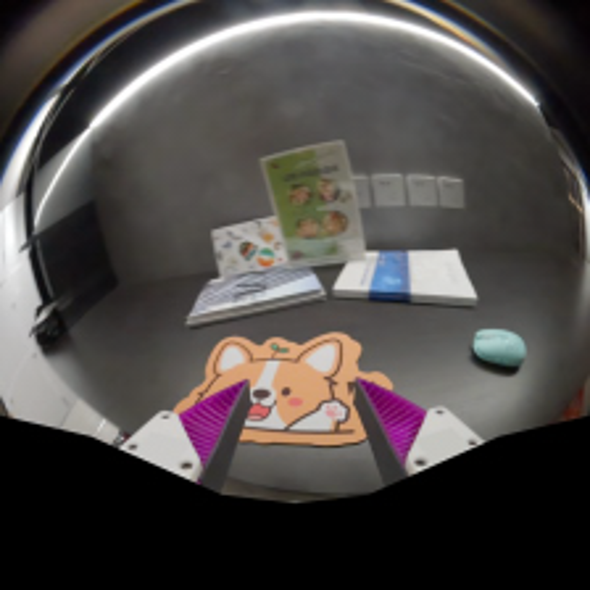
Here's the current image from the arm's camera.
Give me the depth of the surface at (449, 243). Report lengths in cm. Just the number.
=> 59.0
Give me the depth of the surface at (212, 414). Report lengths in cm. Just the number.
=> 10.6
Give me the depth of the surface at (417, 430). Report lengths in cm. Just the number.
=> 8.0
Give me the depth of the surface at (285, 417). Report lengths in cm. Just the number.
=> 24.4
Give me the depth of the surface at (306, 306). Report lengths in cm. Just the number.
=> 47.0
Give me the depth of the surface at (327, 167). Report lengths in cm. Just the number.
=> 49.6
